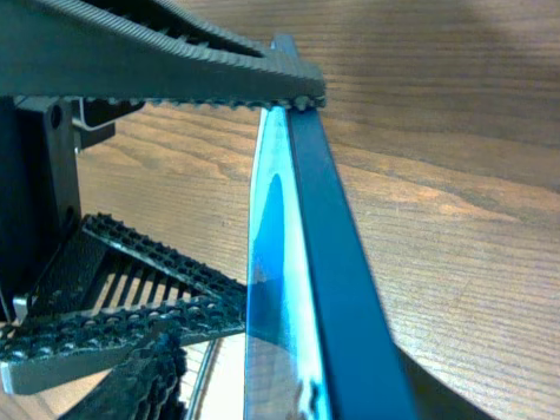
How much distance separates the camera from pixel 248,178?
Estimated at 11.8 inches.
Using depth, how far is pixel 77,93 from pixel 107,162?
12.6 inches
For this image, is pixel 137,202 less than 30 inches away from the camera? Yes or no?
Yes
Depth comparison between pixel 107,162 and pixel 434,266: which is farther?
I think pixel 107,162.
Check if pixel 336,126 is closer to camera than pixel 77,93. Yes or no?
No
From this vantage point, how far off is pixel 87,288?
It's 4.7 inches away.
Tell me the distance between pixel 434,266 and pixel 336,126.
approx 4.5 inches
